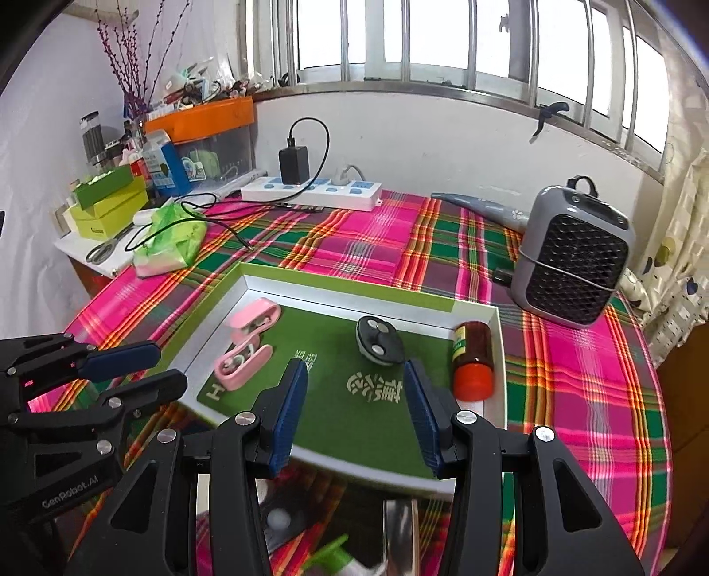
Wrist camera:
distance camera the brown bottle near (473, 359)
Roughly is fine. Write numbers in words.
Seventeen centimetres.
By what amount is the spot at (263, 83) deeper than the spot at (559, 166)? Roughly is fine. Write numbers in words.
Seven centimetres.
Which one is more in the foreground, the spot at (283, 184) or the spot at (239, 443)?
The spot at (239, 443).
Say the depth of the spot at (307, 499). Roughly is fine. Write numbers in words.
Thirteen centimetres.
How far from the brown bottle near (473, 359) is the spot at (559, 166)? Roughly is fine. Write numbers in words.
Fifty-four centimetres.
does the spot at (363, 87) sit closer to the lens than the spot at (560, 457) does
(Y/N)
N.
